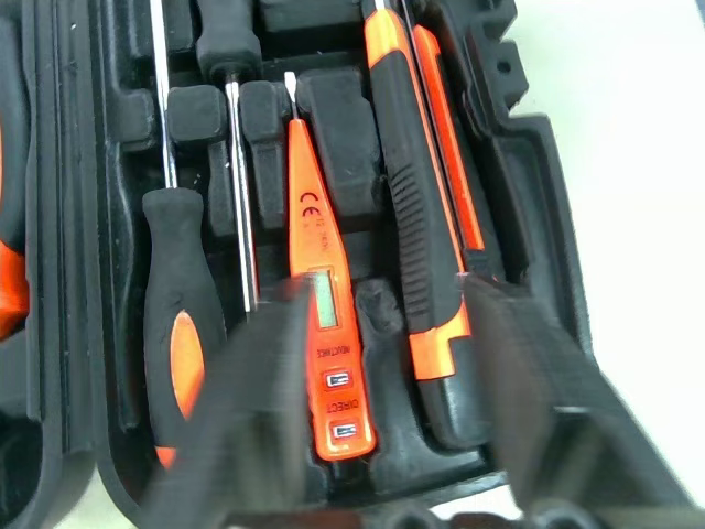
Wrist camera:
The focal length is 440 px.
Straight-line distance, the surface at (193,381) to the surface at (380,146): 88 millimetres.
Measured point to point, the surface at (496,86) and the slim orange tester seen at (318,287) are 84 millimetres apart.
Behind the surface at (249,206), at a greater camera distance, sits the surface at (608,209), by 21 millimetres.
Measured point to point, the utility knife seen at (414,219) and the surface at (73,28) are 121 millimetres apart.
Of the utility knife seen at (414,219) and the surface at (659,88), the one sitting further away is the surface at (659,88).
